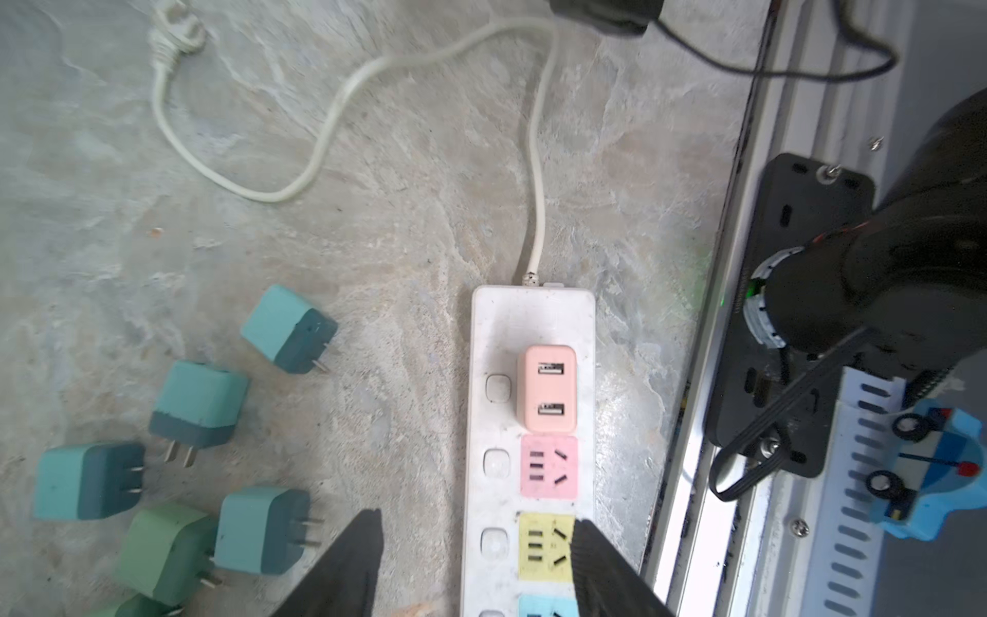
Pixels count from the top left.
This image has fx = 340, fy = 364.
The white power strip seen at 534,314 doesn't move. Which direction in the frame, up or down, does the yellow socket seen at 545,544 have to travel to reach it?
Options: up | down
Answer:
up
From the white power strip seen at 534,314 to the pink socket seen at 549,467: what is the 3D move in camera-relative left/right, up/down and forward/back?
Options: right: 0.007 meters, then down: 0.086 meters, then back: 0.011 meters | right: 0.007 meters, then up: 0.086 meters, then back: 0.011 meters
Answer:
right: 0.007 meters, then down: 0.086 meters, then back: 0.011 meters
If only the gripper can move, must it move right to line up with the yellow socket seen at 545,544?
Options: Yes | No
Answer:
Yes
